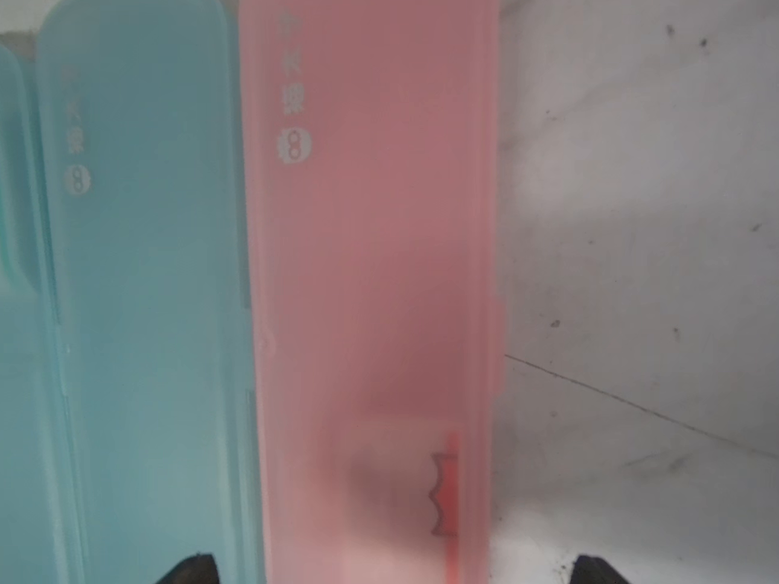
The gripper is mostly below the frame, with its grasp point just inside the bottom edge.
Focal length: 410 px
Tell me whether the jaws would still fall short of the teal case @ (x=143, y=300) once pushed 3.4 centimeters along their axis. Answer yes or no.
yes
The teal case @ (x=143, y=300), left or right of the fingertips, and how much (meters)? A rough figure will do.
left: 0.09 meters
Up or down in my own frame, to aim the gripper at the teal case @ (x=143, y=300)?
up
